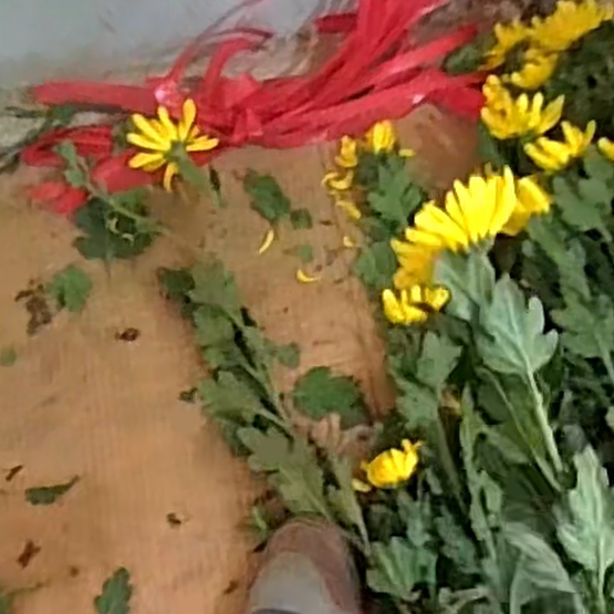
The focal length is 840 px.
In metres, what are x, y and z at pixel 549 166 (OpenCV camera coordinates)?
(0.201, -0.117, 0.697)

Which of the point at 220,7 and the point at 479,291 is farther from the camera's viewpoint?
the point at 220,7

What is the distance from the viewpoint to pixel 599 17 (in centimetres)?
75.3

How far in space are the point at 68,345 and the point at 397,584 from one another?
342 mm

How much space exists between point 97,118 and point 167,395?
10.90 inches

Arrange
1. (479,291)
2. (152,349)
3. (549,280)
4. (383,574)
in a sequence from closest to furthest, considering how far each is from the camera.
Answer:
(479,291), (383,574), (549,280), (152,349)

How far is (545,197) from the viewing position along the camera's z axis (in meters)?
0.68

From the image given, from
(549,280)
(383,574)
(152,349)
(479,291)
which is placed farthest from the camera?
(152,349)

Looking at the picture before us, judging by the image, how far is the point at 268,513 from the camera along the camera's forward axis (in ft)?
2.17

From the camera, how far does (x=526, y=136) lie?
0.73 m

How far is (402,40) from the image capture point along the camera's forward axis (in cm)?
77.7

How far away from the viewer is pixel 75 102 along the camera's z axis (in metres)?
0.76

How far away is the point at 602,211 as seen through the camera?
67.8 cm

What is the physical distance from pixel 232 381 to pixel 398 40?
35.0cm

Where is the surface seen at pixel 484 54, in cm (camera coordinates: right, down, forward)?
(16.6, -23.7, 78.6)

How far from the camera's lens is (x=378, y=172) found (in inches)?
28.85

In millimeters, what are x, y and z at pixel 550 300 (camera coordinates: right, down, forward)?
(189, -5, 653)

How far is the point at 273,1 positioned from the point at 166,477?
0.43m

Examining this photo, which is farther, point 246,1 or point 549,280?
point 246,1

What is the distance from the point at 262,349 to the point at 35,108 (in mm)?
333

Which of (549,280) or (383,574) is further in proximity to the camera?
(549,280)

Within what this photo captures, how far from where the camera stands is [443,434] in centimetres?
64.5

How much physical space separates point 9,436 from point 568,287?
18.50 inches
